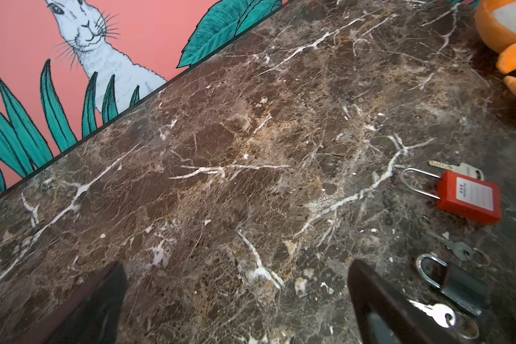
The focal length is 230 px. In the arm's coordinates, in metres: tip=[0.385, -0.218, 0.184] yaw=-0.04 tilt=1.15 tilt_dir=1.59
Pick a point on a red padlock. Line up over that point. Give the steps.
Red padlock: at (467, 197)
Spot straight below the gripper: (256, 312)
Error right in the picture: about 0.231 m
Error up in the picture: about 0.086 m
Picture right, in the arm's axes = (cos(yaw), sin(yaw)) = (cos(-0.04), sin(-0.04)) = (0.999, -0.040)
Picture up, in the arm's axes = (-sin(yaw), cos(yaw)) = (0.040, 0.999)
Move = error right * picture right + error up * picture up = 0.231 * (0.999, -0.040) + 0.086 * (0.040, 0.999) = (0.234, 0.077) m
Target = tip + move = (0.385, -0.218) + (0.234, 0.077) = (0.619, -0.141) m
Distance to move = sqrt(0.234^2 + 0.077^2) = 0.246 m
Already lined up (within 0.02 m)? 0.246 >= 0.02, so no
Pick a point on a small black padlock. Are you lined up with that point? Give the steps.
Small black padlock: at (463, 288)
Spot straight below the gripper: (256, 312)
Error right in the picture: about 0.189 m
Error up in the picture: about 0.012 m
Picture right, in the arm's axes = (cos(yaw), sin(yaw)) = (cos(-0.04), sin(-0.04)) = (0.999, -0.040)
Picture up, in the arm's axes = (-sin(yaw), cos(yaw)) = (0.040, 0.999)
Move = error right * picture right + error up * picture up = 0.189 * (0.999, -0.040) + 0.012 * (0.040, 0.999) = (0.189, 0.004) m
Target = tip + move = (0.385, -0.218) + (0.189, 0.004) = (0.574, -0.214) m
Distance to move = sqrt(0.189^2 + 0.004^2) = 0.189 m
Lined up (within 0.02 m)? 0.189 >= 0.02, so no
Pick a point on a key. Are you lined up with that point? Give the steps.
Key: at (465, 169)
Spot straight below the gripper: (256, 312)
Error right in the picture: about 0.262 m
Error up in the picture: about 0.127 m
Picture right, in the arm's axes = (cos(yaw), sin(yaw)) = (cos(-0.04), sin(-0.04)) = (0.999, -0.040)
Picture up, in the arm's axes = (-sin(yaw), cos(yaw)) = (0.040, 0.999)
Move = error right * picture right + error up * picture up = 0.262 * (0.999, -0.040) + 0.127 * (0.040, 0.999) = (0.267, 0.116) m
Target = tip + move = (0.385, -0.218) + (0.267, 0.116) = (0.652, -0.102) m
Distance to move = sqrt(0.267^2 + 0.116^2) = 0.291 m
Lined up (within 0.02 m)? 0.291 >= 0.02, so no
